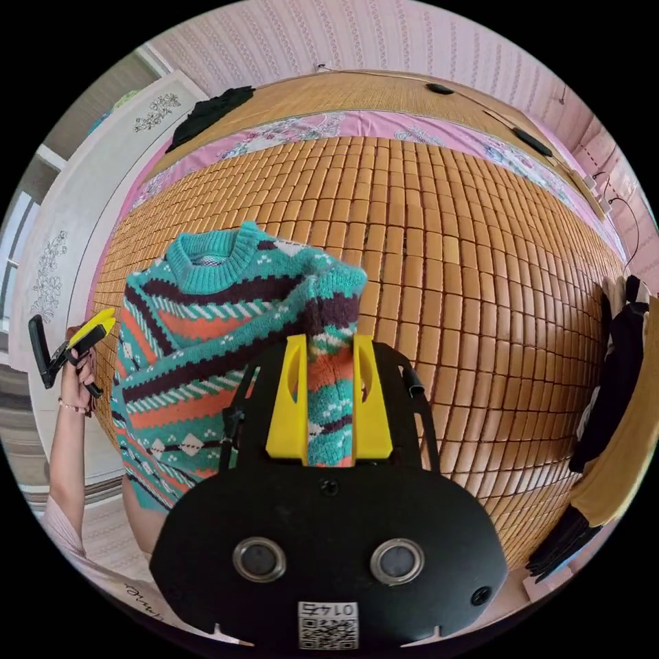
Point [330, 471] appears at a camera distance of 2 inches.
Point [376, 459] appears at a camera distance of 2 inches.
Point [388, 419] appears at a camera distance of 3 inches.
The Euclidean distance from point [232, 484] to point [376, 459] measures 2 inches.
